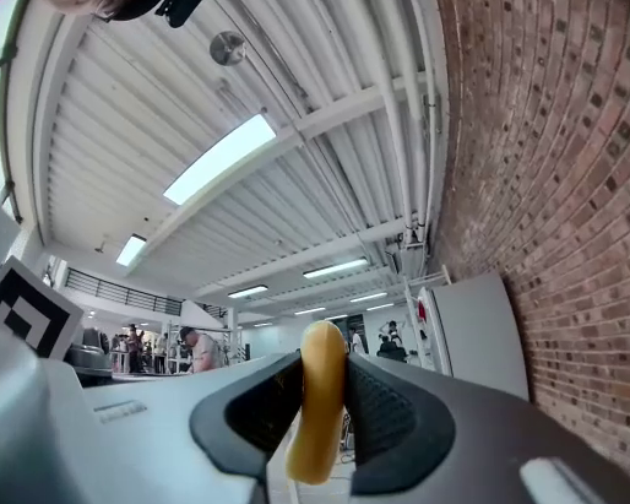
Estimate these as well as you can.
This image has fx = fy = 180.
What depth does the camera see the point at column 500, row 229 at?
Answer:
around 80.2 cm
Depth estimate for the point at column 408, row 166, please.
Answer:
around 164.7 cm
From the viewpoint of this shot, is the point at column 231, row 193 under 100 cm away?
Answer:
no
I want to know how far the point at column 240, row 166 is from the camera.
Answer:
around 137.1 cm
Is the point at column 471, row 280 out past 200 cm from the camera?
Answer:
no
